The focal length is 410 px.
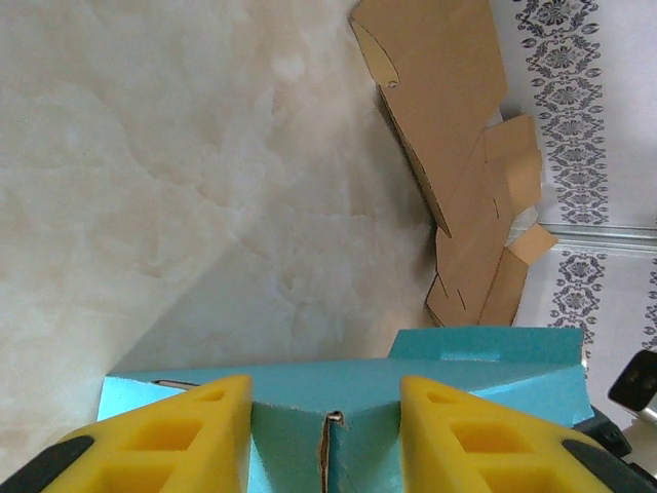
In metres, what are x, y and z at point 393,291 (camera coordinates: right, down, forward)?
(0.061, 0.035, 0.344)

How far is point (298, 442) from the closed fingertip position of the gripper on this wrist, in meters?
0.014

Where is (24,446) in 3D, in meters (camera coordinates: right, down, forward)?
(-0.109, 0.072, 0.146)

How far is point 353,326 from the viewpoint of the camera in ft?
0.994

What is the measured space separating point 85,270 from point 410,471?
0.452 ft

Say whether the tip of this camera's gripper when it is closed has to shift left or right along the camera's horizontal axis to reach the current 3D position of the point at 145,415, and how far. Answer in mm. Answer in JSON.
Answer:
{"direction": "left", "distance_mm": 32}

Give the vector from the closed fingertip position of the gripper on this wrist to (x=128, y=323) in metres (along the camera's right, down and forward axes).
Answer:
(-0.083, -0.003, 0.077)

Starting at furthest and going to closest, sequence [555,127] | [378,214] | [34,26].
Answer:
[555,127]
[378,214]
[34,26]

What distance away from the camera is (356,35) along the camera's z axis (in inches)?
10.56

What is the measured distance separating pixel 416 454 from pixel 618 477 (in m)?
0.032

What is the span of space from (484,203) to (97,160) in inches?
17.23

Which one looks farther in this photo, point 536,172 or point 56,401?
point 536,172

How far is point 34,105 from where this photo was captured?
138mm

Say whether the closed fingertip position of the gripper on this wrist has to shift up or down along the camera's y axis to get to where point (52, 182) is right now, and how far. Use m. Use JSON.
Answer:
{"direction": "up", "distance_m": 0.059}

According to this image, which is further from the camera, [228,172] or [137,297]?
[228,172]

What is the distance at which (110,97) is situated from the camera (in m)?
0.157

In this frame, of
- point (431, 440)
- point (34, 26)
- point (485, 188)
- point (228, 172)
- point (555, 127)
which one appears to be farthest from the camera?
point (555, 127)

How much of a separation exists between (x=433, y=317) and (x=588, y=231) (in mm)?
483

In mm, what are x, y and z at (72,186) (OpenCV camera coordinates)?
(-93, -24, 150)

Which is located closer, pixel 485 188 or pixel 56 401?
pixel 56 401

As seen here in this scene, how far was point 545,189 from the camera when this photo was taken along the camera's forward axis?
66.2cm

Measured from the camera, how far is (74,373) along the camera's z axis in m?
0.156

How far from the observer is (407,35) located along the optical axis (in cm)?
31.2

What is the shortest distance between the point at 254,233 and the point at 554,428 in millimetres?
175

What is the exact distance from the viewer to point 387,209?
323mm

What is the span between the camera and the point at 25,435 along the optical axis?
146mm
